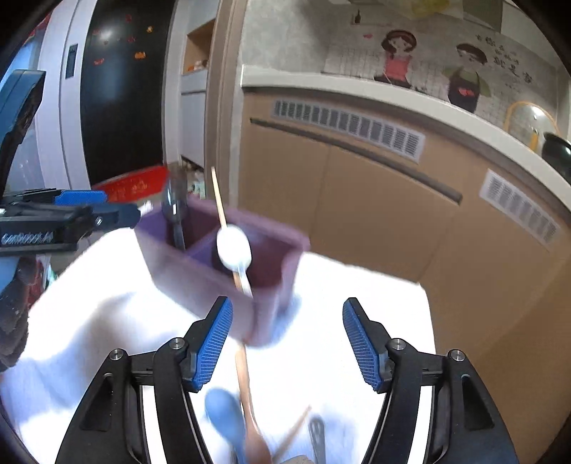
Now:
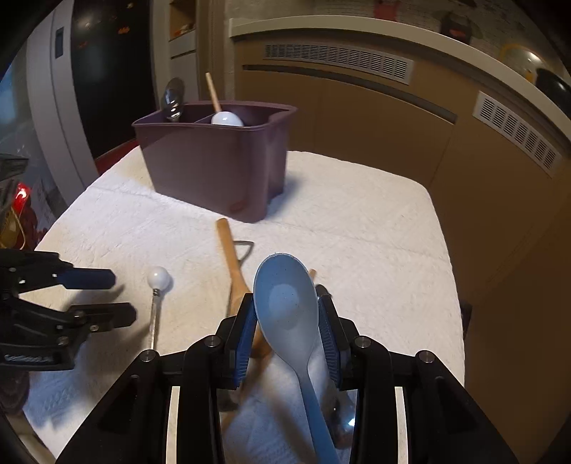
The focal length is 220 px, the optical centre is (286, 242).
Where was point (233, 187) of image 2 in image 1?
[242, 323]
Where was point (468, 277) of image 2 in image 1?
[458, 346]
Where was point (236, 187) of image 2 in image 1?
[244, 324]
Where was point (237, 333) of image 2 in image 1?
on the gripper
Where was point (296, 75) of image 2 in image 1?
[303, 139]
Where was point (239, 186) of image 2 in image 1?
[247, 324]
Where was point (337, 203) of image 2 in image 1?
[339, 325]
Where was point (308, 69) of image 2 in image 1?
[316, 134]
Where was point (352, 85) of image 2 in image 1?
[359, 157]
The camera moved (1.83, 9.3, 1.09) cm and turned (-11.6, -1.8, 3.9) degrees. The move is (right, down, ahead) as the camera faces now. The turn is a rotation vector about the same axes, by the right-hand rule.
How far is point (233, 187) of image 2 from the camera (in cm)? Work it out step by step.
Match in image 1: (242, 323)
Lens distortion: too large to triangulate
Depth ≈ 20.5 cm
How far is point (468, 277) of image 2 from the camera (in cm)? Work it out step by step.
Match in image 1: (458, 346)
Lens distortion: too large to triangulate
Depth ≈ 57.6 cm
